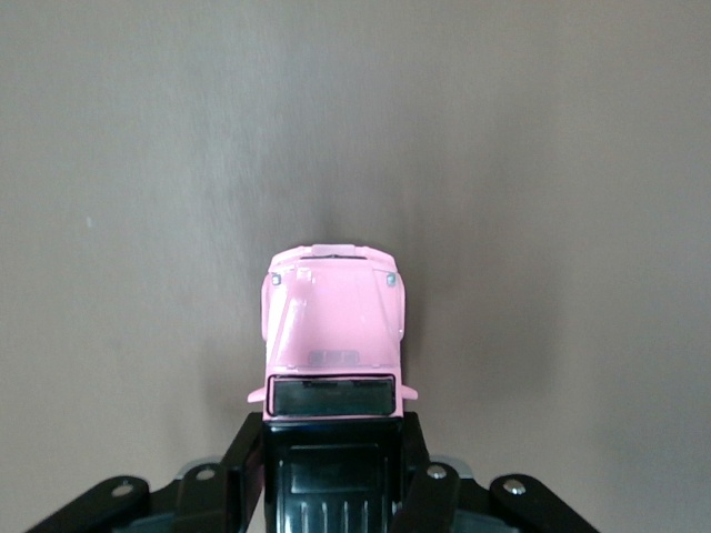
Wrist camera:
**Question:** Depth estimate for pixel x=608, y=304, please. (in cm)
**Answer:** The camera sees pixel x=608, y=304 at a depth of 18.1 centimetres.

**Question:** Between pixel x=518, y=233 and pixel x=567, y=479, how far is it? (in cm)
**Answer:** The distance of pixel x=567, y=479 from pixel x=518, y=233 is about 11.1 centimetres.

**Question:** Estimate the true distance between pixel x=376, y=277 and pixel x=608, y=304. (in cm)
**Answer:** Pixel x=376, y=277 and pixel x=608, y=304 are 10.6 centimetres apart.

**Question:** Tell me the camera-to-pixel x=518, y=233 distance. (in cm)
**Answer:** Pixel x=518, y=233 appears at a camera distance of 17.5 centimetres.

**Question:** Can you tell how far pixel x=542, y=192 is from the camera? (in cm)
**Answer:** The range from the camera to pixel x=542, y=192 is 17.4 centimetres.

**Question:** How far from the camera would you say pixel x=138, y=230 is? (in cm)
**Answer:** The distance from the camera to pixel x=138, y=230 is 16.5 centimetres.

